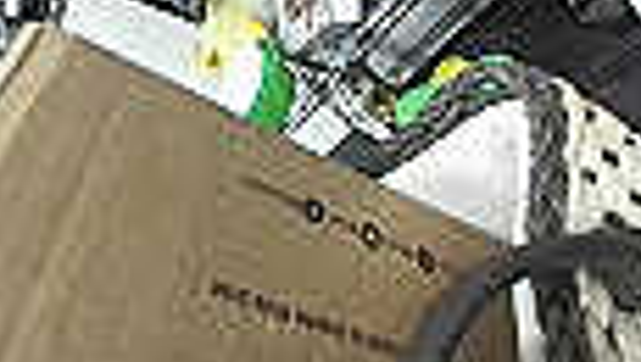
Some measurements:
Okay, how far behind the spot at (97, 214) does the spot at (415, 314) sit? Use metres. Leave out the unit.
=> 0.038
what's the real distance the spot at (97, 214) to the spot at (125, 359)
Use metres. Leave out the unit.
=> 0.046
Looking at this photo, what's the depth of the spot at (281, 348)? Use metres. Leave out the unit.
=> 0.159
